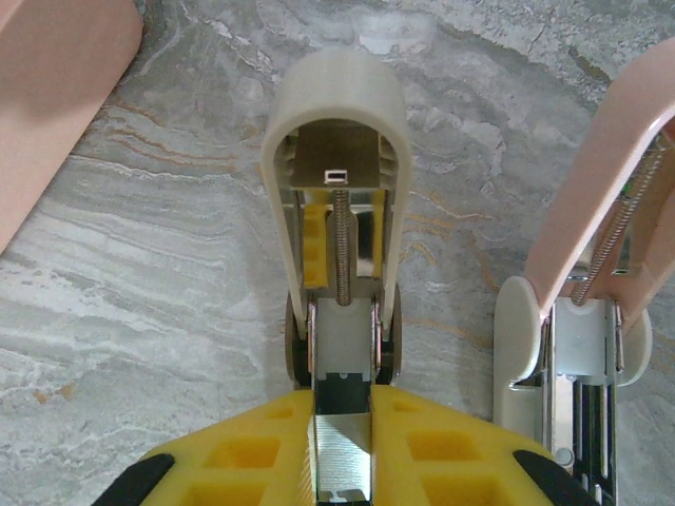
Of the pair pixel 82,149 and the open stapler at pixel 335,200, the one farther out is pixel 82,149.
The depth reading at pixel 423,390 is 11.6 centimetres.
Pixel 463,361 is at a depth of 11.7 centimetres.
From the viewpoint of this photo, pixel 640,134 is 6.2 centimetres away.
